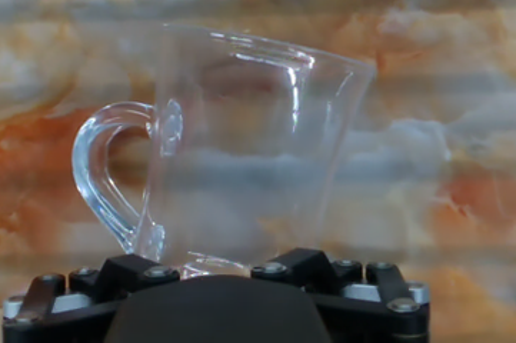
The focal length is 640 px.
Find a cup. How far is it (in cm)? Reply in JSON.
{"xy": [245, 122], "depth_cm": 31.1}
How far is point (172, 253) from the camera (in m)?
0.309
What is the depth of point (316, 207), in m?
0.308
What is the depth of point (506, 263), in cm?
30.4
